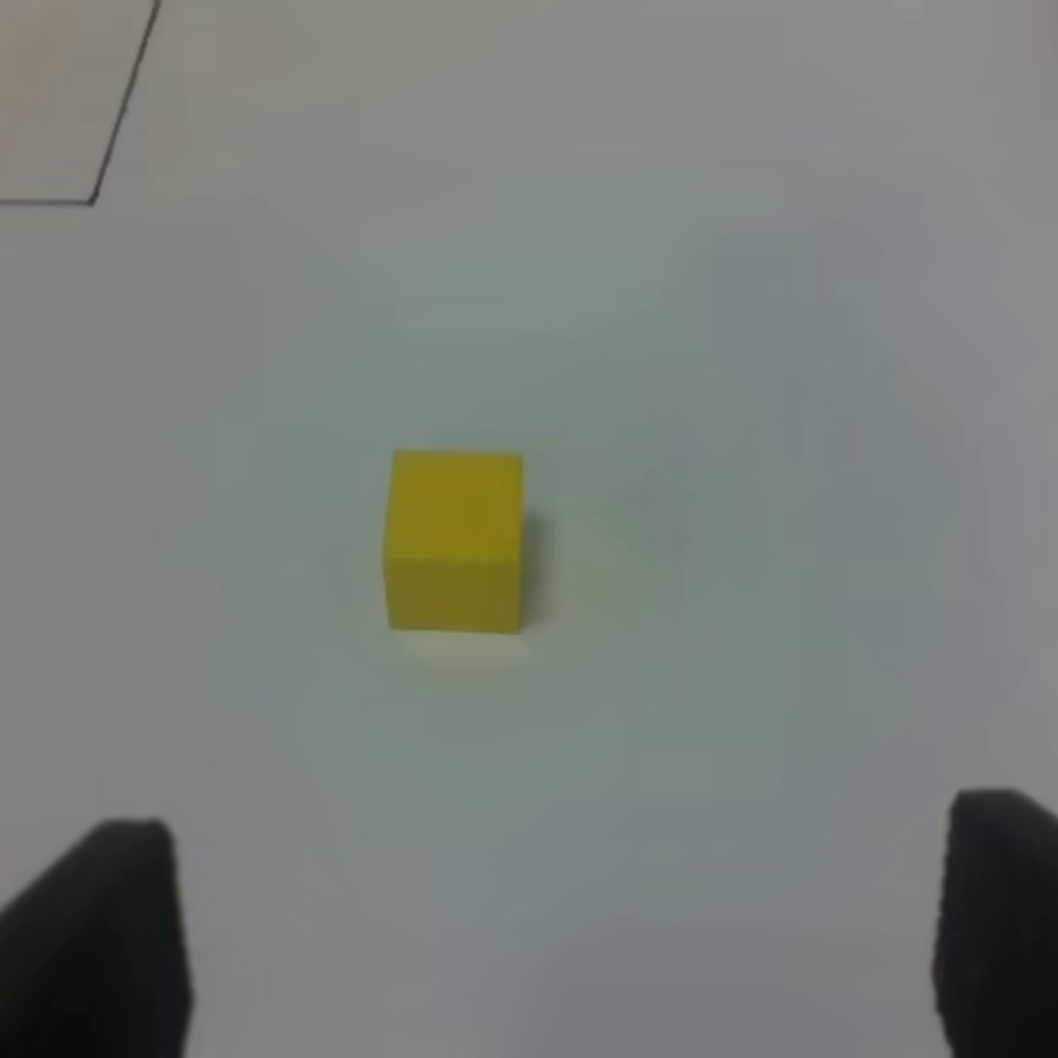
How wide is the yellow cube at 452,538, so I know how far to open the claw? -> 3.8 cm
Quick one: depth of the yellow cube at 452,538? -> 38.3 cm
